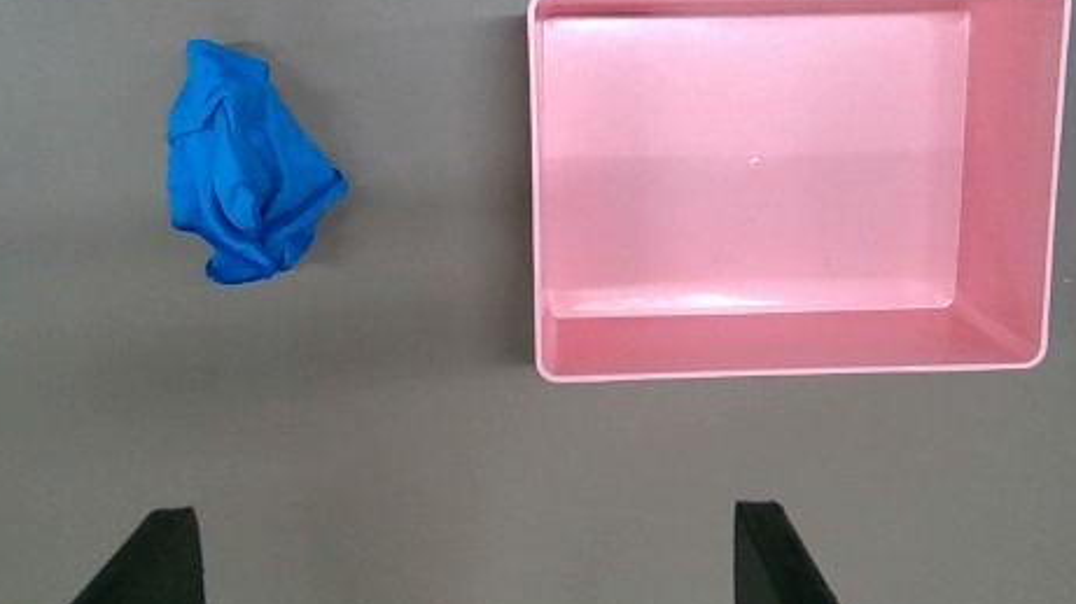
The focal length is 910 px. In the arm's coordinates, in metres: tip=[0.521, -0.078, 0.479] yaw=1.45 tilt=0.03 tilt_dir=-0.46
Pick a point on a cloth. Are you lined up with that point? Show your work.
Cloth: at (250, 183)
Where the gripper would land: (512, 182)
Error right in the image ≈ -0.165 m
Error up in the image ≈ 0.009 m
Image right, in the arm's axes = (cos(yaw), sin(yaw)) = (cos(1.45), sin(1.45)) = (0.121, 0.993)
Image up, in the arm's axes = (-sin(yaw), cos(yaw)) = (-0.993, 0.121)
Move = error right · image right + error up · image up = -0.165 · (0.121, 0.993) + 0.009 · (-0.993, 0.121) = (-0.029, -0.163) m
Goal = tip + move = (0.521, -0.078) + (-0.029, -0.163) = (0.492, -0.241) m
Distance to move = √((-0.029)² + (-0.163)²) = 0.166 m
Lined up (within 0.02 m)? 0.166 ≥ 0.02, so no
